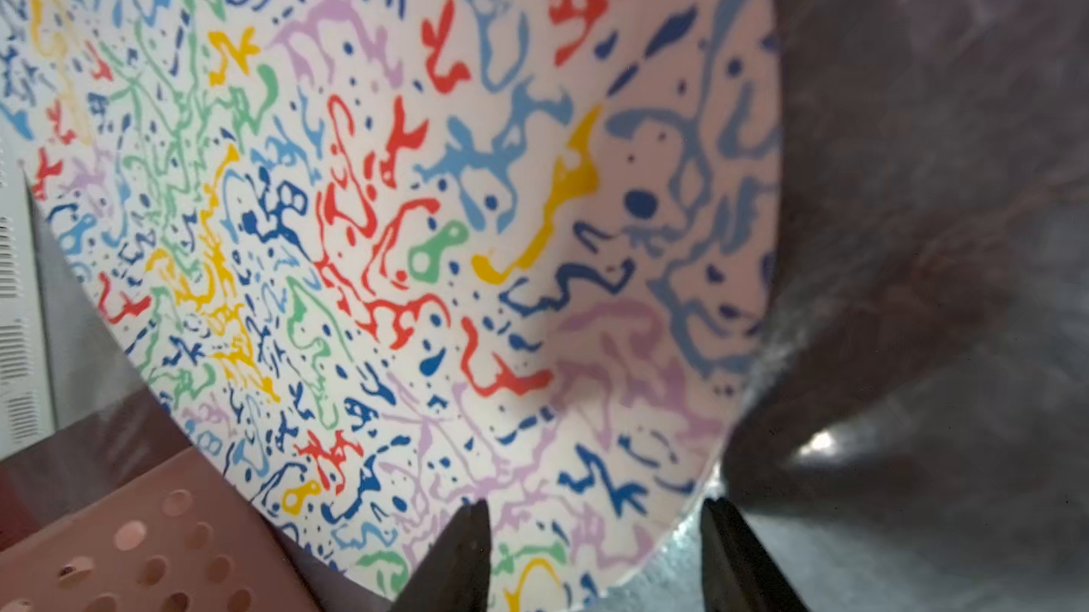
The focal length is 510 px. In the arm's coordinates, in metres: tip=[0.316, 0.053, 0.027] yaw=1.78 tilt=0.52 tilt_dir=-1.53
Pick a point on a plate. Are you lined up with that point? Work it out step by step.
Plate: pixel (377, 46)
Where the gripper would land: (612, 498)
Gap right in the picture: about -0.050 m
Gap up in the picture: about 0.079 m
Picture right, in the arm's axes = (cos(yaw), sin(yaw)) = (cos(1.78), sin(1.78)) = (-0.208, 0.978)
Picture up, in the arm's axes = (-sin(yaw), cos(yaw)) = (-0.978, -0.208)
Move = gap right * picture right + gap up * picture up = -0.050 * (-0.208, 0.978) + 0.079 * (-0.978, -0.208) = (-0.067, -0.065) m
Goal = tip + move = (0.316, 0.053) + (-0.067, -0.065) = (0.249, -0.012) m
Distance to move = sqrt((-0.067)^2 + (-0.065)^2) = 0.093 m
Lined up (within 0.02 m)? 0.093 >= 0.02, so no
